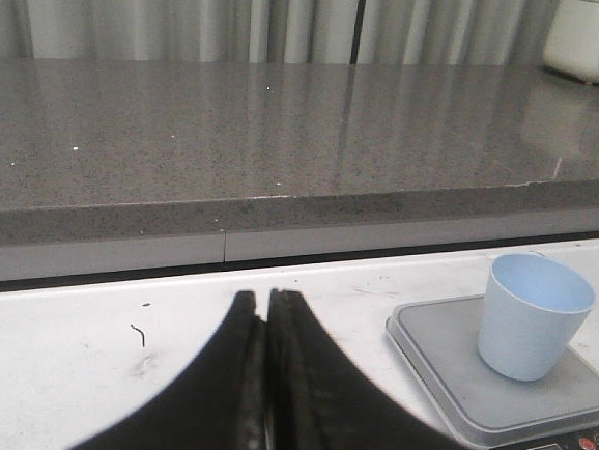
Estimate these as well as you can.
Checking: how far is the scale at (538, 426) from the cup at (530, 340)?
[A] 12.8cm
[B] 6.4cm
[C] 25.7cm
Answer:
[B]
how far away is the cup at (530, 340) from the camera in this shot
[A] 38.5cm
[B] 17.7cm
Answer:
[A]
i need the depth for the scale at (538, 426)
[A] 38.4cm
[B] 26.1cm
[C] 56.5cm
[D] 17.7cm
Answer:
[A]
